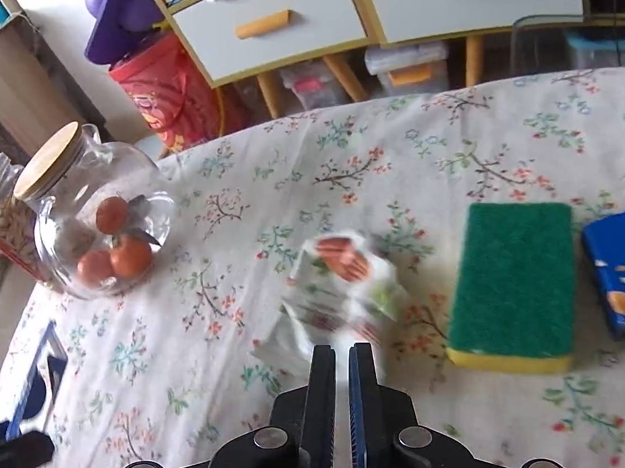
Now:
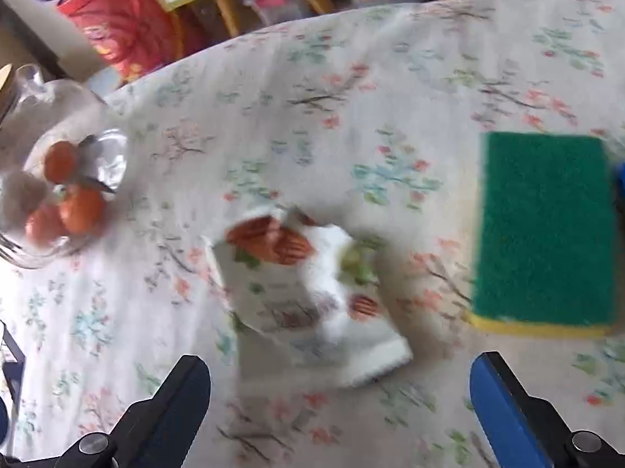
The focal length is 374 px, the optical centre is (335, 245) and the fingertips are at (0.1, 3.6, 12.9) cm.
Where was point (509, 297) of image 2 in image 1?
[480, 335]
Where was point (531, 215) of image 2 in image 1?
[504, 268]
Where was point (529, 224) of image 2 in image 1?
[501, 275]
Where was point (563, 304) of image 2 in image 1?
[526, 340]
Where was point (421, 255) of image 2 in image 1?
[416, 307]
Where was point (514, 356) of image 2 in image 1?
[488, 390]
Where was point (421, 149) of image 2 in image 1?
[421, 220]
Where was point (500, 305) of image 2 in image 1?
[473, 341]
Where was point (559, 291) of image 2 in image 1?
[523, 330]
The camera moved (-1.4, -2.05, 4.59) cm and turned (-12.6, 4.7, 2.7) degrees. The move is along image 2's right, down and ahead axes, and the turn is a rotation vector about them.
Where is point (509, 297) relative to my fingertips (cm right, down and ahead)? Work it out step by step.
Same point in image 1: (480, 335)
Lens distortion: large, but it mostly cancels out here
Corrected for the turn = (480, 335) rotated by (12.6, -4.7, -2.7) degrees = (444, 244)
Shift in x = 444 - 509 = -65 px
Pixels from centre = 444 - 335 = 109 px
Depth = (focal length × move right - pixels from centre × move ahead) / shift = (374 × (-1.4) - 109 × 4.59) / (-65) = (-523.6 - 500.31) / (-65) = -1023.91 / (-65) = 15.8 cm
Right of the camera ≈ 8.1 cm
Down from the camera ≈ 2.4 cm
Offset = (right, down, depth) - fingertips = (8.1, 2.4, 15.8) - (0.1, 3.6, 12.9) = (8.0, -1.2, 2.9) cm
Between the fingers? no
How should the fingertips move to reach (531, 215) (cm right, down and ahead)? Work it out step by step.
Same point in image 1: (504, 268)
Lens distortion: too large to triangulate
Depth ≈ 16.1 cm
Right of the camera ≈ 9.4 cm
Down from the camera ≈ -1.4 cm
Offset = (right, down, depth) - fingertips = (9.4, -1.4, 16.1) - (0.1, 3.6, 12.9) = (9.3, -5.0, 3.2) cm
Between the fingers? no
